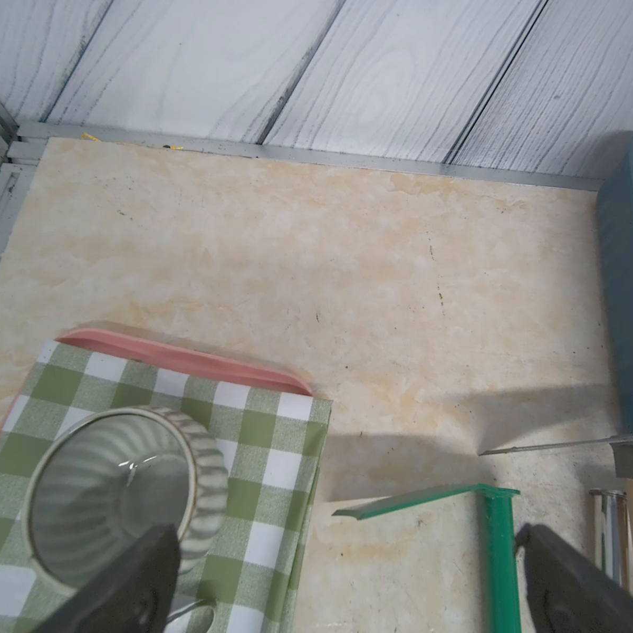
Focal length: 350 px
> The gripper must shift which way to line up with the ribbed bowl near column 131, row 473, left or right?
Left!
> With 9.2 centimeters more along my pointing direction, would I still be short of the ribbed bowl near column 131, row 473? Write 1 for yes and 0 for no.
1
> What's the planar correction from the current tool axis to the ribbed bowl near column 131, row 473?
Left by 14.6 centimeters / down by 10.8 centimeters
